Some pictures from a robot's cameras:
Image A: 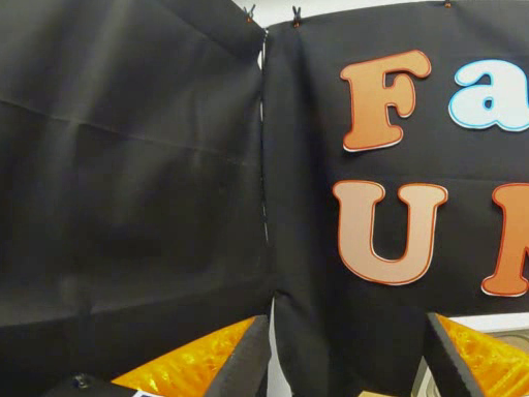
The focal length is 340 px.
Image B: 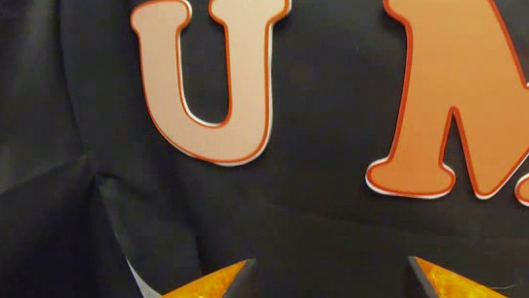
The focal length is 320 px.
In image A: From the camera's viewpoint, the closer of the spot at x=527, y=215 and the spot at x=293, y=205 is the spot at x=527, y=215.
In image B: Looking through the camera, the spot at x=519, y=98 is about 10.3 inches away.
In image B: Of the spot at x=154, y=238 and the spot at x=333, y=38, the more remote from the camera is the spot at x=154, y=238.
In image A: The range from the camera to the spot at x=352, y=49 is 35.5 inches.
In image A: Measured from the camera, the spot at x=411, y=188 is 30.3 inches away.
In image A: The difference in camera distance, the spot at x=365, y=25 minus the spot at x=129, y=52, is 10.9 inches.
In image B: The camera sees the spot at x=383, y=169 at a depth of 13.8 inches.
